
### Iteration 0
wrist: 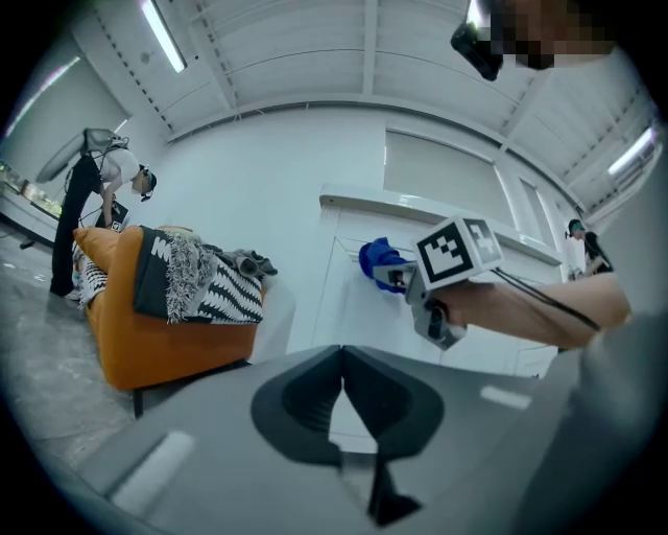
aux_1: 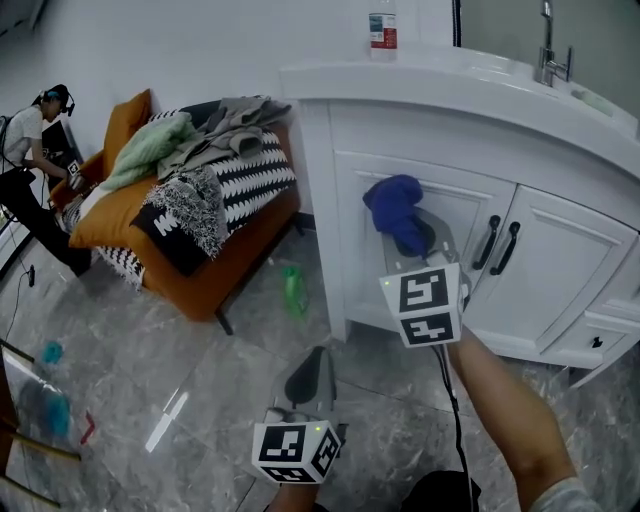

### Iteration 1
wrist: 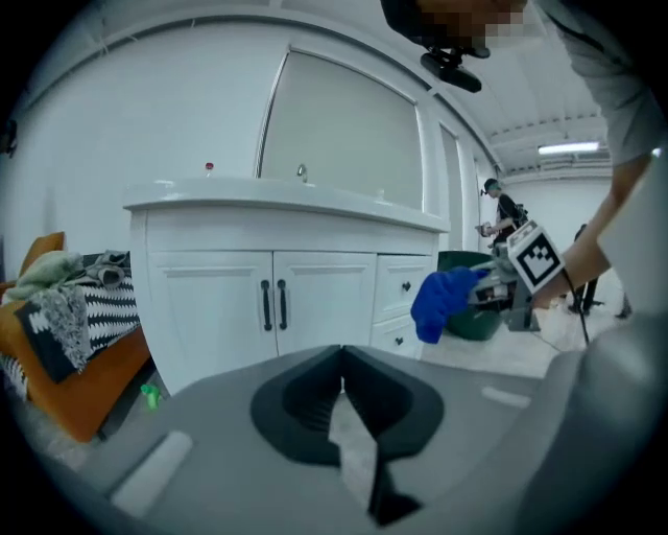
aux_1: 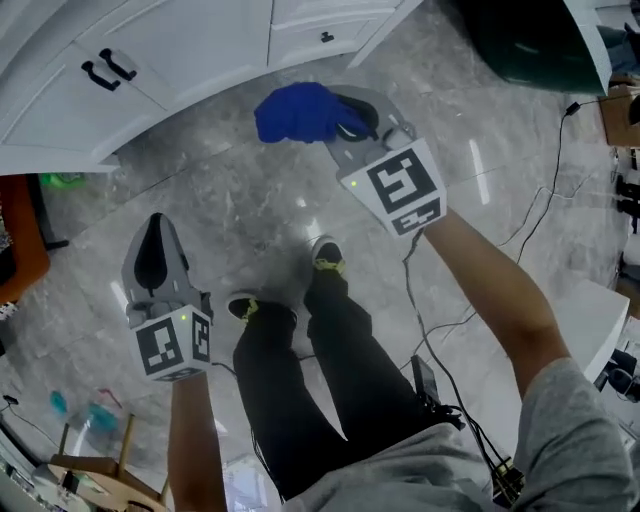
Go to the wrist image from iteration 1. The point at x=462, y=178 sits 1.927 metres from the camera.
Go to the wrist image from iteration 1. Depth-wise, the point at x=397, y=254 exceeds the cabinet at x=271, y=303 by 0.157 metres.
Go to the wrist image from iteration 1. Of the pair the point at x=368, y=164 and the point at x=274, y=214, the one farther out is the point at x=368, y=164.
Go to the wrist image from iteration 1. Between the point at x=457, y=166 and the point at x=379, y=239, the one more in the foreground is the point at x=379, y=239.
